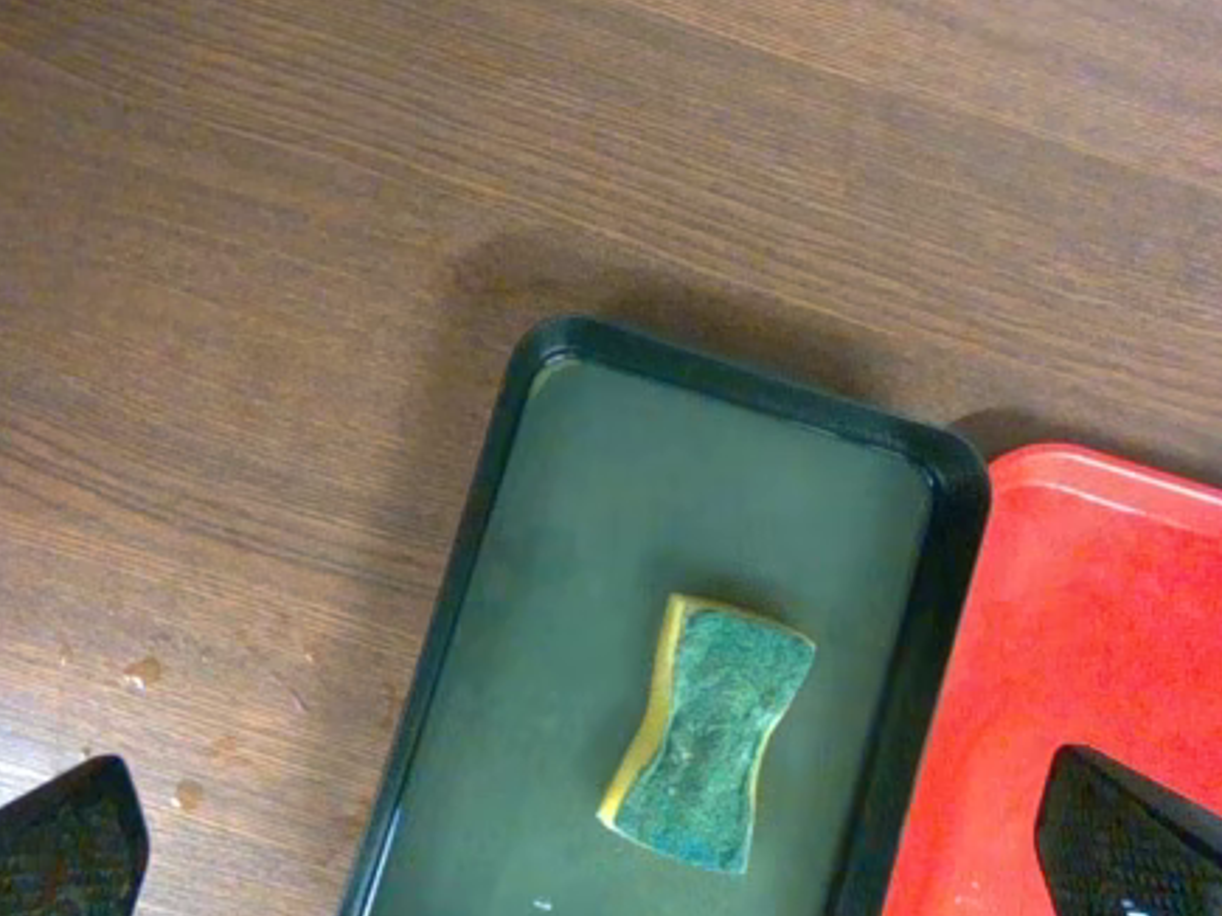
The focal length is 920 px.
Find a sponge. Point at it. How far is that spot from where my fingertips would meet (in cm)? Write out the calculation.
Where the fingertips would meet: pixel (588, 802), depth ≈ 9.5 cm
Sponge: pixel (728, 670), depth ≈ 34.4 cm
Forward = object depth - fingertip depth = 34.4 - 9.5 = 24.9 cm
Right of the fingertips ≈ 5.0 cm
Down from the fingertips ≈ 3.8 cm
Straight-line distance = √(forward² + right² + down²) = √(24.9² + 5.0² + 3.8²) = 25.7 cm
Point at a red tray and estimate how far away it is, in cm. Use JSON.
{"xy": [1209, 636], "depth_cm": 38.3}
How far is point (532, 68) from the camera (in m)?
0.389
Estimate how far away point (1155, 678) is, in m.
0.379
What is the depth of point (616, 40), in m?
0.392
